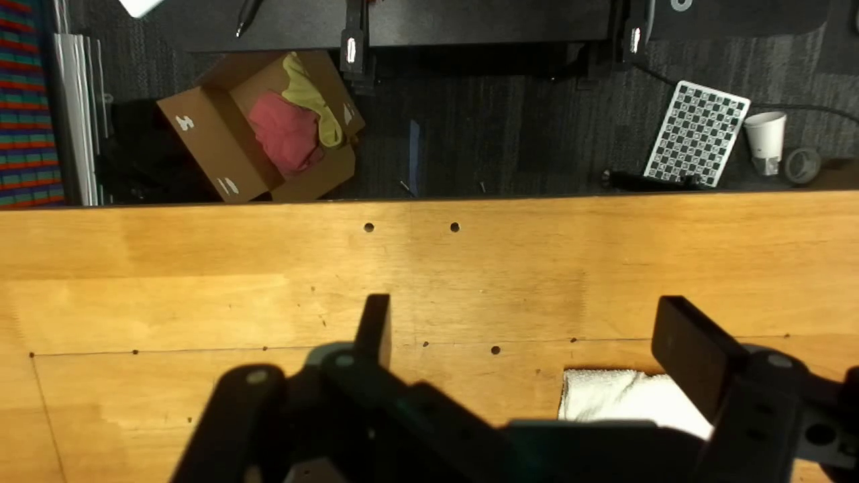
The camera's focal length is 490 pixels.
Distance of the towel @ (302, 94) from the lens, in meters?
Relative to the camera, the towel @ (302, 94) sits at a depth of 1.122m.
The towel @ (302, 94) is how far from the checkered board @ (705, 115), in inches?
Measured point to point, the checkered board @ (705, 115) and the towel @ (302, 94) are 39.4in apart.
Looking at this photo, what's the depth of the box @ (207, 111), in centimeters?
Along the camera's viewing axis, the box @ (207, 111) is 103.8cm out.
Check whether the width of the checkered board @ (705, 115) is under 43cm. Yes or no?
yes
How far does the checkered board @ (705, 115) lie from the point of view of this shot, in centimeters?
The distance between the lens and the checkered board @ (705, 115) is 125.7cm.
